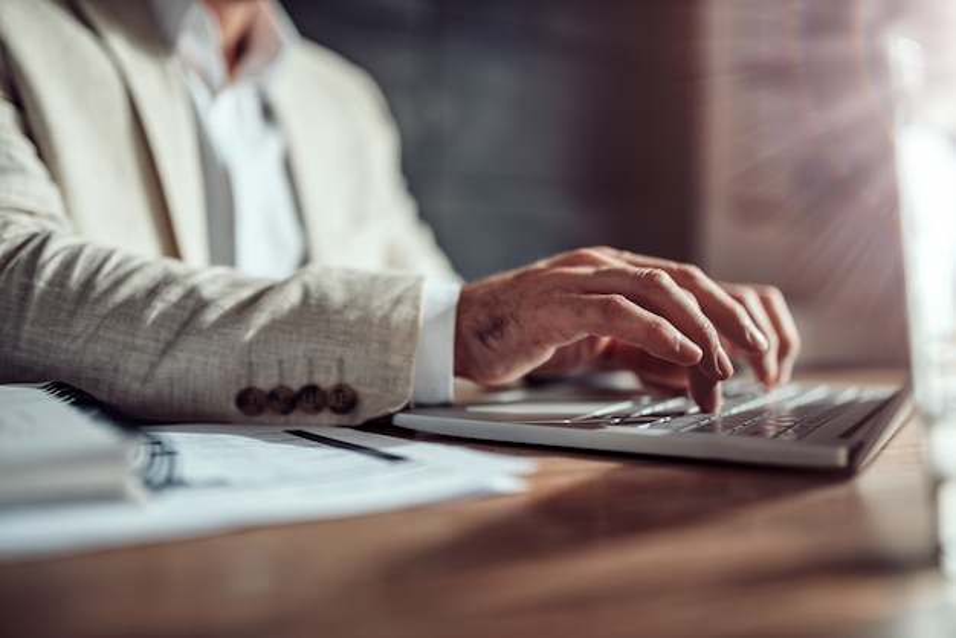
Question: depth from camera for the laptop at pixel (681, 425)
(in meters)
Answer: 0.609 meters.

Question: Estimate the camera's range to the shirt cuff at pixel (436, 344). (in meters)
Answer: 0.678 meters.

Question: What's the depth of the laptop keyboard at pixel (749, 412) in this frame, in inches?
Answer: 26.2 inches.

